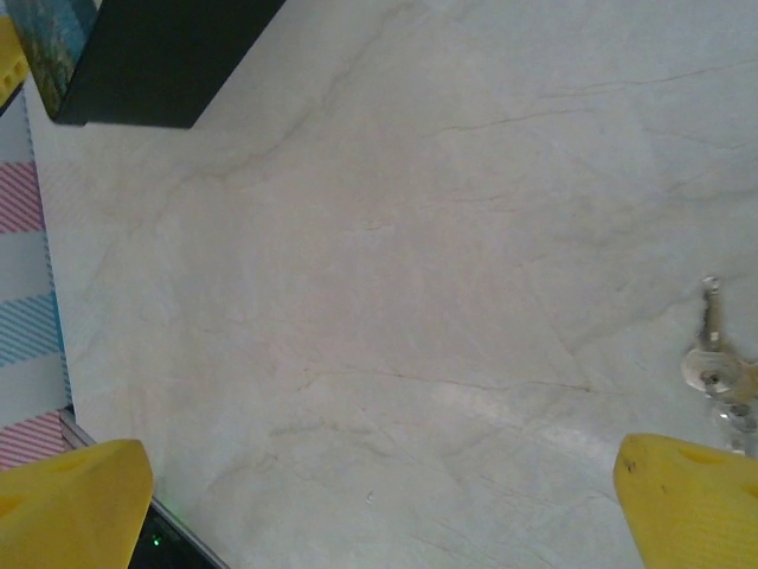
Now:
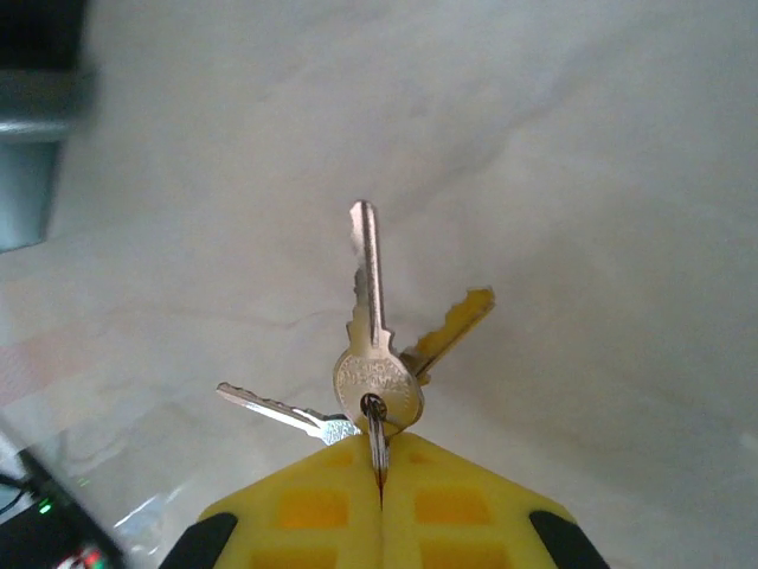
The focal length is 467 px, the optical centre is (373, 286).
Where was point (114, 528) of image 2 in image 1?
[230, 559]
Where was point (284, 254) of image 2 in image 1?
[509, 347]
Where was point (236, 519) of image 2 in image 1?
on the gripper
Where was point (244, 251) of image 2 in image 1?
[475, 343]
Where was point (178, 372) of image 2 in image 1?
[380, 418]
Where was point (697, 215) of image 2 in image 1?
out of view
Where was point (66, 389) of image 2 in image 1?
[227, 431]
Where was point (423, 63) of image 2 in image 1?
[624, 269]
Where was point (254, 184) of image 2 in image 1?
[495, 307]
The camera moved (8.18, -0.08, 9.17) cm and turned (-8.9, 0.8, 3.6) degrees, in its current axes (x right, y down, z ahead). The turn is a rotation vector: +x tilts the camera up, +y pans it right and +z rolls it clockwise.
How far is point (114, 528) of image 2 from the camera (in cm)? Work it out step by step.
Match in image 1: (230, 559)
Lens distortion: small
Corrected for the turn = (230, 559) rotated by (8.9, -0.8, -3.6) degrees = (248, 478)
Disparity in x = 248 − 114 = 134 px
Pixels from centre = 248 − 373 = -125 px
Depth = (focal length × move right − pixels from centre × move ahead) ÷ disparity = (467 × 8.18 − (-125) × 9.17) ÷ 134 = (3820.06 − (-1146.25)) ÷ 134 = 4966.31 ÷ 134 = 37.1 cm
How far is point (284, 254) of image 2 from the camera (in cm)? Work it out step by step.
Match in image 1: (509, 347)
Lens distortion: small
Corrected for the turn = (509, 347) rotated by (8.9, -0.8, -3.6) degrees = (502, 266)
Disparity in x = 502 − 284 = 218 px
Pixels from centre = 502 − 373 = 129 px
Depth = (focal length × move right − pixels from centre × move ahead) ÷ disparity = (467 × 8.18 − 129 × 9.17) ÷ 218 = (3820.06 − 1182.93) ÷ 218 = 2637.13 ÷ 218 = 12.1 cm
